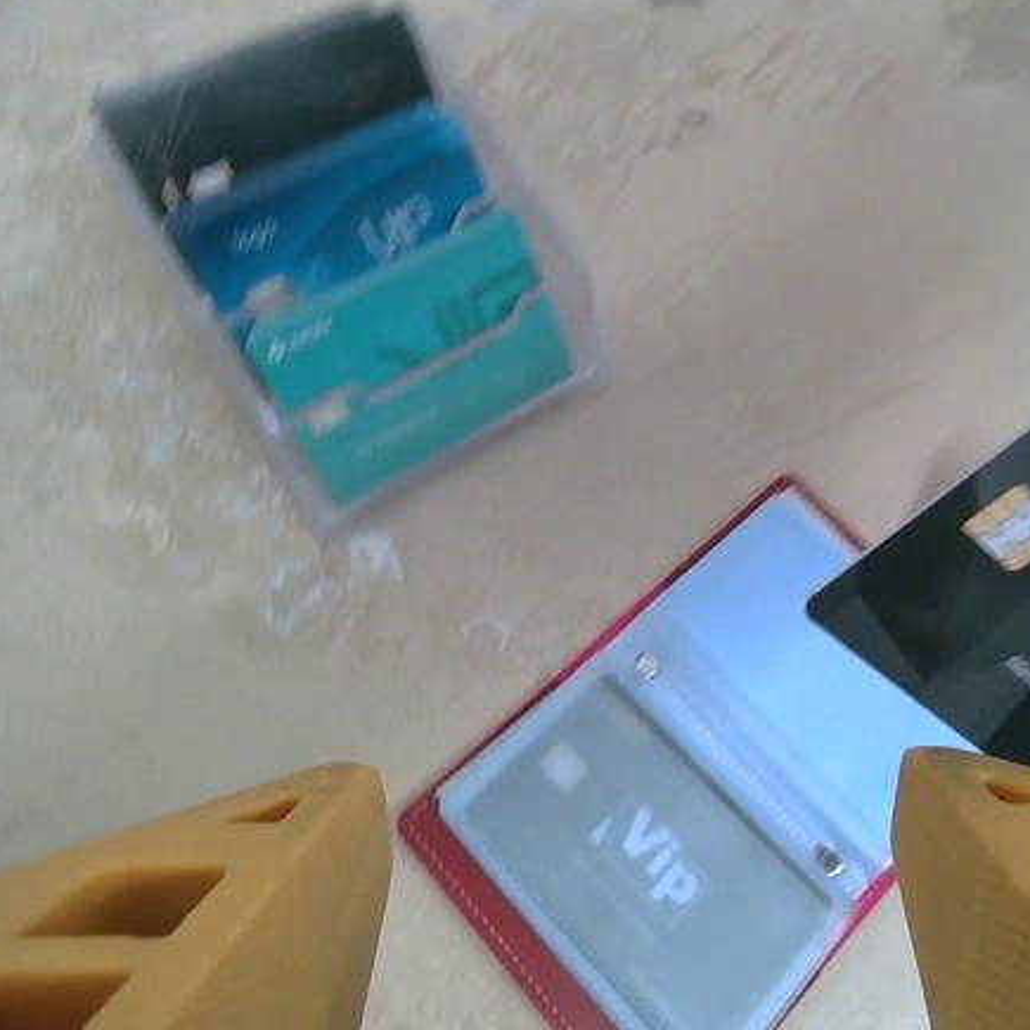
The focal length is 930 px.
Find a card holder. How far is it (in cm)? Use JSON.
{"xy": [659, 846], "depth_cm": 24.4}
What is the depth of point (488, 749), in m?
0.252
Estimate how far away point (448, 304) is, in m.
0.274
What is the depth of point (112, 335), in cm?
29.7
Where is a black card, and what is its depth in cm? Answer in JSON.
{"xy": [1021, 604], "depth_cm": 11.9}
